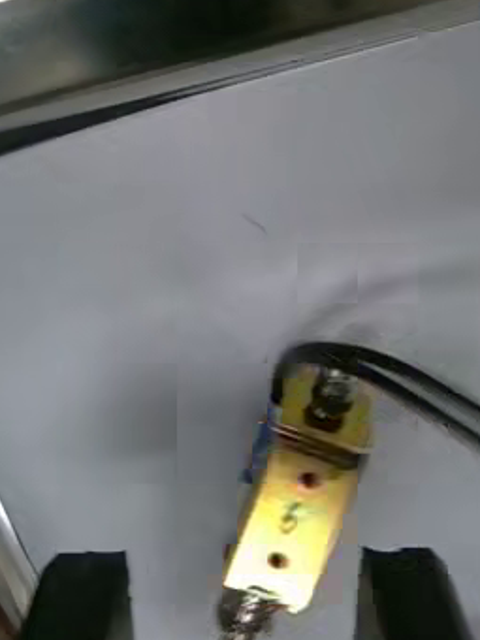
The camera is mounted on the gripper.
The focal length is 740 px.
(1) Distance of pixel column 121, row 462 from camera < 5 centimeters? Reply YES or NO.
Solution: NO
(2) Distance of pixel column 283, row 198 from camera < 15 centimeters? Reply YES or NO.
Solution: YES
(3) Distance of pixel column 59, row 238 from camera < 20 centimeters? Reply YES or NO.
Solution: YES
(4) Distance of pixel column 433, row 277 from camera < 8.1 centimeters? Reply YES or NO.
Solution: NO
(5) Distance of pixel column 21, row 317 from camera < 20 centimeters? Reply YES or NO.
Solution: YES
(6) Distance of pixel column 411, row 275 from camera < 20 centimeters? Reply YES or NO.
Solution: YES
